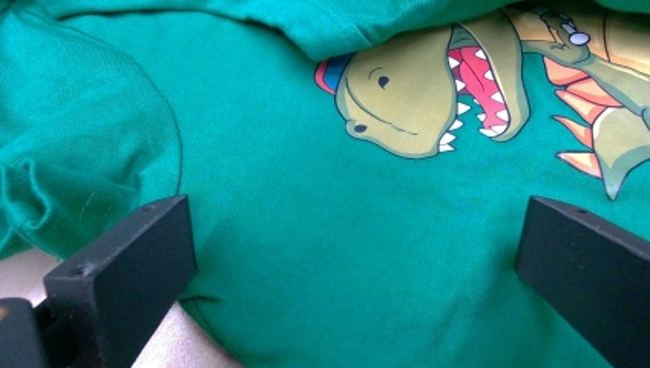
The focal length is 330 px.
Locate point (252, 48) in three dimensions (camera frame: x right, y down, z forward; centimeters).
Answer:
(-2.9, -5.4, 13.2)

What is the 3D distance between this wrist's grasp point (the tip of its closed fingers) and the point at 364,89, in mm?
44

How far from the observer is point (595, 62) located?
0.130 m

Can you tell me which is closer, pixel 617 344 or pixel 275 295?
pixel 617 344

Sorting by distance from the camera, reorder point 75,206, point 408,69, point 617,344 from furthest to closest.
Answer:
point 408,69
point 75,206
point 617,344

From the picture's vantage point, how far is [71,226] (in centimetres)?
8.2

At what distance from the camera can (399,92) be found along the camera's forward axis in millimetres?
124

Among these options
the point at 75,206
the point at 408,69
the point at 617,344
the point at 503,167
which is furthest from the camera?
the point at 408,69

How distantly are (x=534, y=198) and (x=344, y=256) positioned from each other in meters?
0.051

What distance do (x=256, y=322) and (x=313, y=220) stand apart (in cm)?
3.2

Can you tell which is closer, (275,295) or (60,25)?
(275,295)

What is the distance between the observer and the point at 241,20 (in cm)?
13.9

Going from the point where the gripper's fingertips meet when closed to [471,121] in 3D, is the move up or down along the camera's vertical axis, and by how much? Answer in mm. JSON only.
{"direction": "up", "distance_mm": 29}

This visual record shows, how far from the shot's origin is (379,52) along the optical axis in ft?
0.437

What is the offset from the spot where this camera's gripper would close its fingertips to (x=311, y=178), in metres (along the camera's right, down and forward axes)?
(-0.014, -0.009, -0.007)

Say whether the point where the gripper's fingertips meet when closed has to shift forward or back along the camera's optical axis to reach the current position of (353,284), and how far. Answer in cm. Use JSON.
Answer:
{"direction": "back", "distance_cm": 2.1}

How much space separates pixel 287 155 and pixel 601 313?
8.8 cm

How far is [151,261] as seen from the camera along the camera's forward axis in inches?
2.53

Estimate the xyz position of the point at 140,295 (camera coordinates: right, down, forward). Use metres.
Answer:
(-0.034, 0.020, 0.061)

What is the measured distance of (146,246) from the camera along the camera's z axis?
0.063 m

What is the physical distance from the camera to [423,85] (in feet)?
0.412

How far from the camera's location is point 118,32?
135 millimetres

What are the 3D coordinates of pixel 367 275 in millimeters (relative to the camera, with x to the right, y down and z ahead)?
(12, 26, 93)

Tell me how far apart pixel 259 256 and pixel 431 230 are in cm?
5.1

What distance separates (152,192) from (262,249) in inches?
1.40

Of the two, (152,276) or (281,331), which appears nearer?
(152,276)
